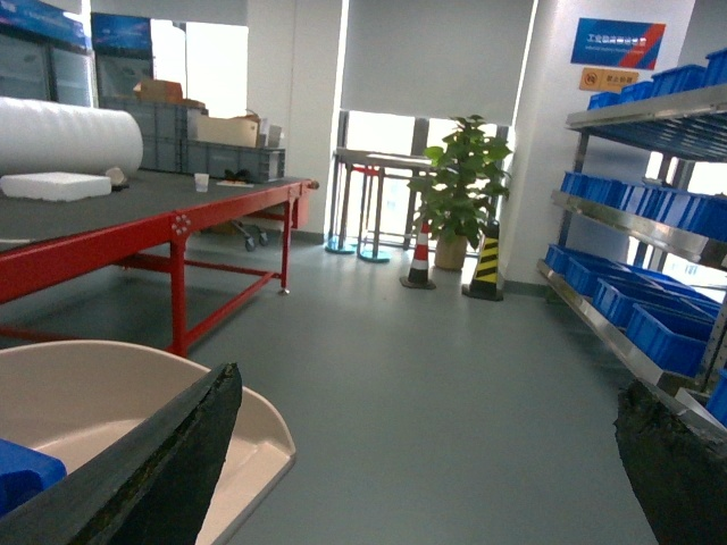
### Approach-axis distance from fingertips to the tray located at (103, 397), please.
around 13.0 centimetres

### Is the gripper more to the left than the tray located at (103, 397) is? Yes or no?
no

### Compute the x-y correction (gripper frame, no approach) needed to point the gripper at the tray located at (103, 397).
left 18.0 centimetres, then down 13.7 centimetres

